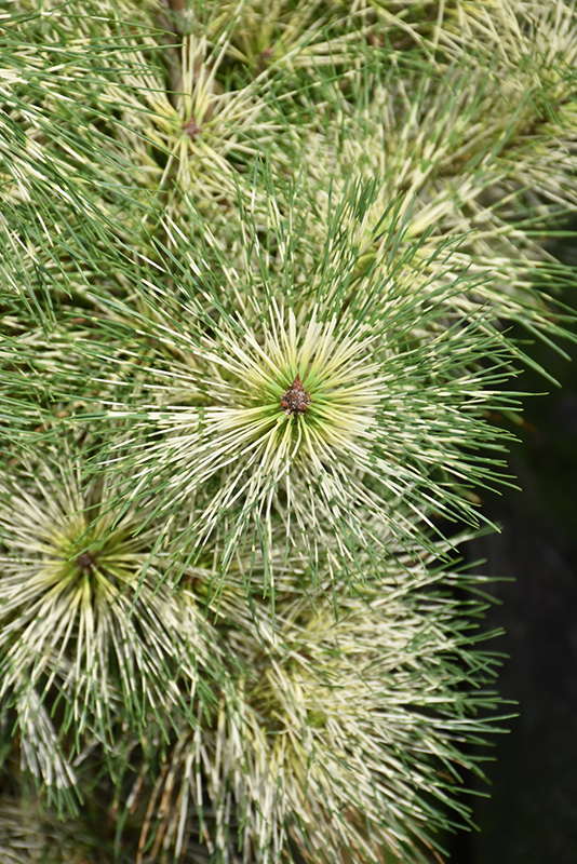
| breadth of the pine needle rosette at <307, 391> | 16 cm |
